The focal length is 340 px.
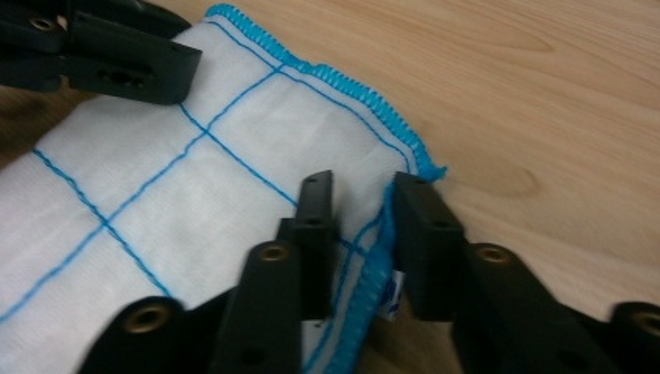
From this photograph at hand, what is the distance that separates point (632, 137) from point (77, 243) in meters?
0.189

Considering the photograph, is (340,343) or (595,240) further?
(595,240)

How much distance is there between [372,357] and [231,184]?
64 mm

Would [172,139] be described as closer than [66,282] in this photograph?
No

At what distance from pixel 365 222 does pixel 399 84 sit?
2.72 inches

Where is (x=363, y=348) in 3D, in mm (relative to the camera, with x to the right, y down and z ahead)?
(9, 42, 89)

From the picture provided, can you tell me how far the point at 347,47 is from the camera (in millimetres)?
149

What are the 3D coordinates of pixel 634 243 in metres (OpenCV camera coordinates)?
(0.095, 0.018, 0.105)

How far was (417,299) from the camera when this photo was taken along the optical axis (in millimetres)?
76

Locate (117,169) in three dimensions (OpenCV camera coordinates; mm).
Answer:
(-72, -6, 114)

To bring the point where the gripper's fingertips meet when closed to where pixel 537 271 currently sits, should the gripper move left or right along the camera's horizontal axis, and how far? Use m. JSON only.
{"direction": "right", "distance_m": 0.055}

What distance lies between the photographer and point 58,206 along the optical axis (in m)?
0.109

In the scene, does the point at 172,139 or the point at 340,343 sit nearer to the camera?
the point at 340,343

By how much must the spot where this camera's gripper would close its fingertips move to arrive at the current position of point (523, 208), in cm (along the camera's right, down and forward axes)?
(5.6, 0.1, 0.0)

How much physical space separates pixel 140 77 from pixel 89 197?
0.045m

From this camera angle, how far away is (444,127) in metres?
0.128

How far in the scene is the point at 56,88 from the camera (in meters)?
0.110

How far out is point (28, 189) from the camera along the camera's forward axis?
115 mm

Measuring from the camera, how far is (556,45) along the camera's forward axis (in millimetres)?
141

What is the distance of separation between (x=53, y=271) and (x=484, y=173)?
13.9 centimetres

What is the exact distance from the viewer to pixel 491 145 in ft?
0.404

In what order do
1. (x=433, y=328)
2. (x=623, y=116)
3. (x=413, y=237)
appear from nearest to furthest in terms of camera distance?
1. (x=413, y=237)
2. (x=433, y=328)
3. (x=623, y=116)

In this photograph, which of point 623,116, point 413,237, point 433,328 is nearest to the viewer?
point 413,237

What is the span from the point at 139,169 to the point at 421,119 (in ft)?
0.336

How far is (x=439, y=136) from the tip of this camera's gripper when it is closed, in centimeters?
4.3

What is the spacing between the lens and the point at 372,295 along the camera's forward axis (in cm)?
8.5

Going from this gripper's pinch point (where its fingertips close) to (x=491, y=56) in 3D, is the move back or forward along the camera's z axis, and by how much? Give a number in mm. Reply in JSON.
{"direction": "forward", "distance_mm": 29}
